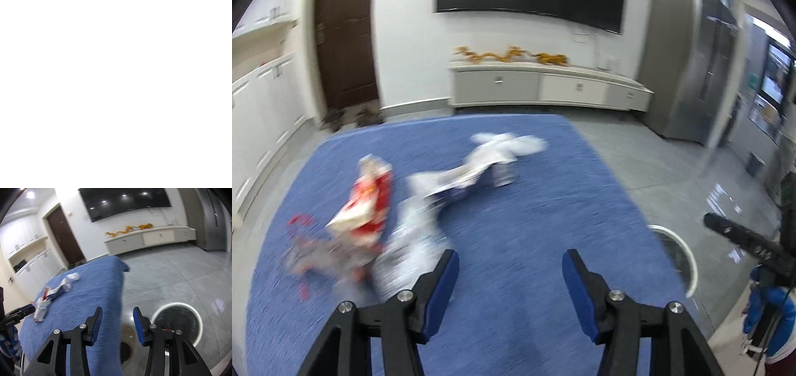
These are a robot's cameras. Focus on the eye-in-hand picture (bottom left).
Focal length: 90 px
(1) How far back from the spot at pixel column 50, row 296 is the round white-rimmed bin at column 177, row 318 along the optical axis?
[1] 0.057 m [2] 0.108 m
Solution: 1
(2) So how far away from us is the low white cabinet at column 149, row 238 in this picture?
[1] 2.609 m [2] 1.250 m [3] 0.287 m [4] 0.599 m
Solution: 2
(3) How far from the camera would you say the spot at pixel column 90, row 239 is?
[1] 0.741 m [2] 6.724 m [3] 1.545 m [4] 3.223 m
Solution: 3
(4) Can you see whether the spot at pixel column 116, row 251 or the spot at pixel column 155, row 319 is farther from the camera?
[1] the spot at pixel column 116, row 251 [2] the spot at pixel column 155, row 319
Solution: 1
